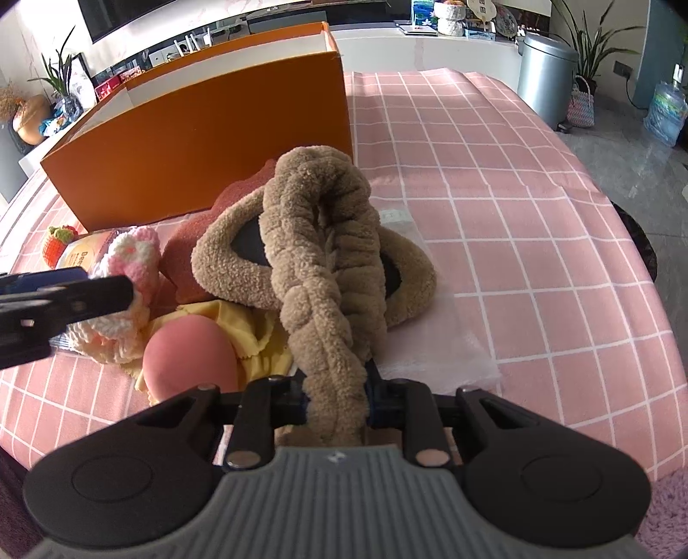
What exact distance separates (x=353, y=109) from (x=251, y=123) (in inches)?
7.71

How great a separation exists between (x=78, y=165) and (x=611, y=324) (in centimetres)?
45.4

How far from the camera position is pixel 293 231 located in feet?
0.362

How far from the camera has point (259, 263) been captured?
13.6 cm

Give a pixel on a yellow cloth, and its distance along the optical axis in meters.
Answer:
(258,344), 0.167 meters

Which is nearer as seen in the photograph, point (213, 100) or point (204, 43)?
point (213, 100)

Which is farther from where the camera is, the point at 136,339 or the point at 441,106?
the point at 441,106

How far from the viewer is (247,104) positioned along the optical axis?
0.200 metres

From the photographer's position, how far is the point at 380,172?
10.82 inches

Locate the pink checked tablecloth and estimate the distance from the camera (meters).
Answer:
(516,215), 0.232 meters

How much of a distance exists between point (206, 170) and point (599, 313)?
1.067 ft

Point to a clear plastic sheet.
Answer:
(434,344)

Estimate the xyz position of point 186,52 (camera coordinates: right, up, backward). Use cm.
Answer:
(-77.9, 120.8, -116.8)

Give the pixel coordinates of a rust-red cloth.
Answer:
(185,253)

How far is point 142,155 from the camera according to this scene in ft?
0.710

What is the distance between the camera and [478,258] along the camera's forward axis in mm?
213

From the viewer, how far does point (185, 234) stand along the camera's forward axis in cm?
20.8

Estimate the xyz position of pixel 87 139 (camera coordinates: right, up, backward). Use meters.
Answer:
(-0.214, 0.128, -0.188)

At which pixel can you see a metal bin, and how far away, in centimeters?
[546, 73], 85.4 centimeters

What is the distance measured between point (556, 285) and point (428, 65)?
1347 millimetres

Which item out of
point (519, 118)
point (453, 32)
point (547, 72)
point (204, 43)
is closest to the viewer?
point (519, 118)

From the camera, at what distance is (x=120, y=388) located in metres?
0.183

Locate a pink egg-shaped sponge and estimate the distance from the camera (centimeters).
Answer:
(189,361), 14.0 centimeters
